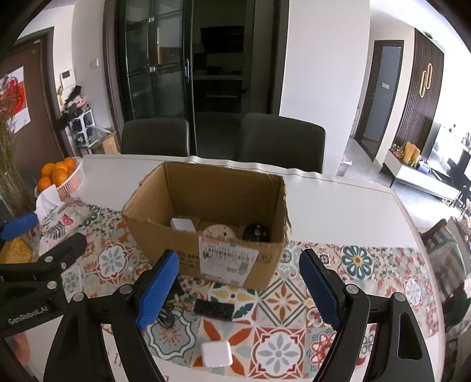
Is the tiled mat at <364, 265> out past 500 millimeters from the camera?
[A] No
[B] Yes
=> A
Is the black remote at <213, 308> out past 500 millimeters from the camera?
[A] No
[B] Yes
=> A
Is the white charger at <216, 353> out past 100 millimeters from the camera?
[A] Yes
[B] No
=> A
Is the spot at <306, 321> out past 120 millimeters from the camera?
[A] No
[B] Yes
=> B
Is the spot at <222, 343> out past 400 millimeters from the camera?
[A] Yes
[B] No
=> B
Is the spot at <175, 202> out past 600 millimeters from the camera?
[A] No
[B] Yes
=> A
